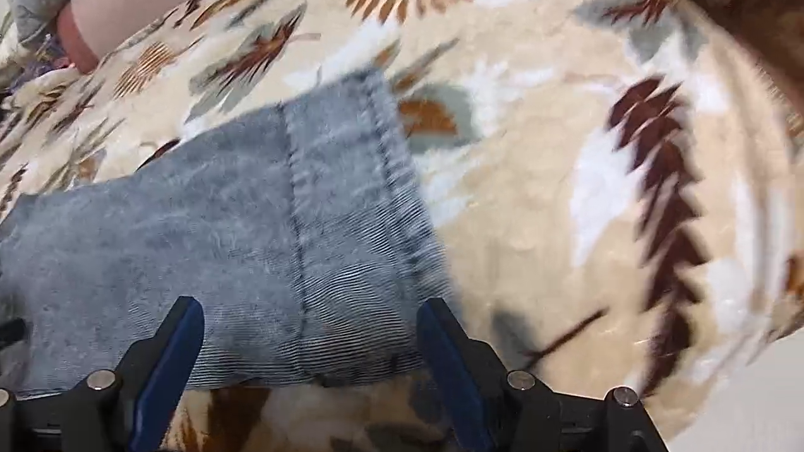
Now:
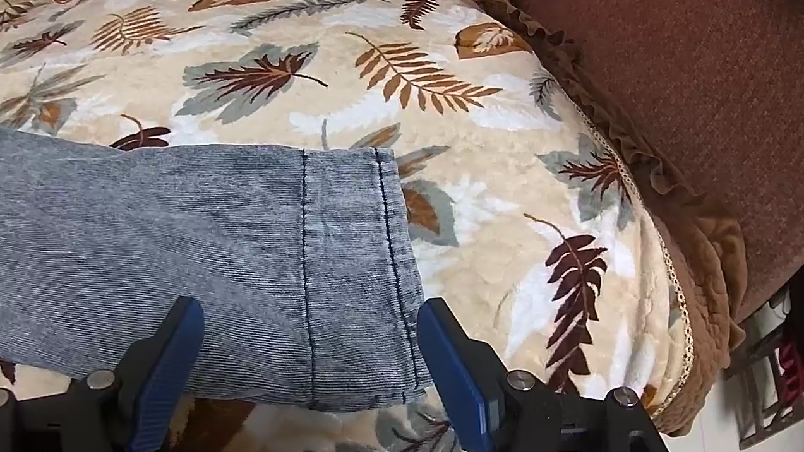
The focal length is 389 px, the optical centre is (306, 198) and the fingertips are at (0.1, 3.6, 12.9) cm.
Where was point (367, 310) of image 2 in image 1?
[363, 251]
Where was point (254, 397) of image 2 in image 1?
[248, 381]
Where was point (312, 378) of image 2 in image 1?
[300, 348]
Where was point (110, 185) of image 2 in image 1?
[121, 208]
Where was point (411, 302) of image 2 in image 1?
[411, 224]
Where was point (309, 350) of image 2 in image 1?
[300, 315]
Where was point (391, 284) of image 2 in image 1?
[387, 211]
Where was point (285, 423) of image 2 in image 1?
[304, 408]
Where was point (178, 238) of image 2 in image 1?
[173, 234]
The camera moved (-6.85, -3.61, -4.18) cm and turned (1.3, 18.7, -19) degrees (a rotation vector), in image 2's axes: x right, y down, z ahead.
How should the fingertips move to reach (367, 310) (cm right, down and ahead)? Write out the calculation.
In image 1: (363, 251)
Lens distortion: small
Without the rotation = (363, 251) rotated by (-1.3, -18.7, 19) degrees = (215, 255)
Shift in x = 215 - 367 = -152 px
Pixels from centre = 215 - 306 = -91 px
Depth = (focal length · move right - pixels from centre · move ahead) / shift = (389 · (-6.85) - (-91) · (-4.18)) / (-152) = (-2664.65 - 380.38) / (-152) = -3045.03 / (-152) = 20.0 cm
Right of the camera ≈ 3.3 cm
Down from the camera ≈ 6.0 cm
From the fingertips = (right, down, depth) - fingertips = (3.3, 6.0, 20.0) - (0.1, 3.6, 12.9) = (3.2, 2.4, 7.1) cm
If I closed now, would that point be between the fingertips? no
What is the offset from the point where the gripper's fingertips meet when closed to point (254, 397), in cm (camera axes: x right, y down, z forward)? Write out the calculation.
In image 1: (248, 381)
Lens distortion: large, but it has little effect on this depth
Without the rotation = (248, 381) rotated by (-1.3, -18.7, 19) degrees = (36, 362)
Shift in x = 36 - 254 = -218 px
Pixels from centre = 36 - 306 = -270 px
Depth = (focal length · move right - pixels from centre · move ahead) / shift = (389 · (-6.85) - (-270) · (-4.18)) / (-218) = (-2664.65 - 1128.6) / (-218) = -3793.25 / (-218) = 17.4 cm
Right of the camera ≈ -2.6 cm
Down from the camera ≈ 9.9 cm
From the fingertips = (right, down, depth) - fingertips = (-2.6, 9.9, 17.4) - (0.1, 3.6, 12.9) = (-2.7, 6.3, 4.5) cm
If I closed now, would that point be between the fingertips? no
